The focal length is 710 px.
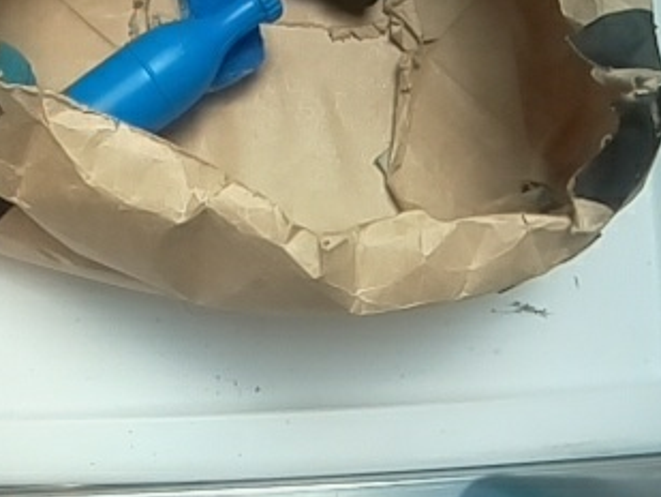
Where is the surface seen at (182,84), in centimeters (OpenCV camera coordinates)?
(-5.3, -6.1, 26.0)

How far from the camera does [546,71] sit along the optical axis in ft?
1.029

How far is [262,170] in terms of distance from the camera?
0.975 feet

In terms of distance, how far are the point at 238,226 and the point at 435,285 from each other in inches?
2.24

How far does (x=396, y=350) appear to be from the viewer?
294 mm

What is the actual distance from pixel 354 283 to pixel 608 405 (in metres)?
0.167

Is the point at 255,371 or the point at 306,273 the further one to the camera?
the point at 255,371

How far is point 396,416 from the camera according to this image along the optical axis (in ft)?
0.952

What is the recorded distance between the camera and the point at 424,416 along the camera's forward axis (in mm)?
293

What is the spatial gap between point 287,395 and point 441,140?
4.87 inches

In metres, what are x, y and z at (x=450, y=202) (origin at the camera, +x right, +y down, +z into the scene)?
(0.049, -0.019, 0.310)

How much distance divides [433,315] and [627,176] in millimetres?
109

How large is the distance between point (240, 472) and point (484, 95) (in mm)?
185

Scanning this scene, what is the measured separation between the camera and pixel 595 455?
1.005ft

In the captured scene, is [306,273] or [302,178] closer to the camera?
[306,273]

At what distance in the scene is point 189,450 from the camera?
27.0 cm

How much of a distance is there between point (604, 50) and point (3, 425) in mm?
241

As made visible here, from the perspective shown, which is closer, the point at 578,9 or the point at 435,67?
the point at 578,9

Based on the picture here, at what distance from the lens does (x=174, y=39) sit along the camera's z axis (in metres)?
0.259

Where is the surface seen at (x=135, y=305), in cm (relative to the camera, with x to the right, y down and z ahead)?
(-7.5, 2.2, 27.3)

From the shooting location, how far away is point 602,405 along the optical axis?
31.0cm
